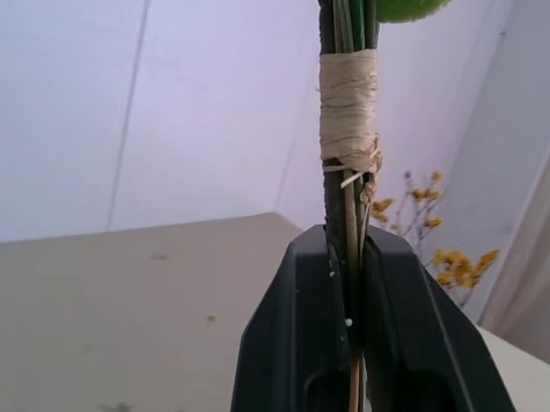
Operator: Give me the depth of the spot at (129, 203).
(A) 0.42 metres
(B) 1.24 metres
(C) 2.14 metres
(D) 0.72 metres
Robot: (D)
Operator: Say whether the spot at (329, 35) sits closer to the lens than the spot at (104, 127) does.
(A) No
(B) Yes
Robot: (B)
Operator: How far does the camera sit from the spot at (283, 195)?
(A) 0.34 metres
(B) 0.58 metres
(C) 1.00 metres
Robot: (C)
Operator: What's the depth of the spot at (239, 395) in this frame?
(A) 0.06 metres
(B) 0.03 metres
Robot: (A)
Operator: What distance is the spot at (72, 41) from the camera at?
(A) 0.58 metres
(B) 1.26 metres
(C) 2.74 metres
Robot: (A)
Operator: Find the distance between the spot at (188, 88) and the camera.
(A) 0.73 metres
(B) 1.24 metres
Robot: (A)
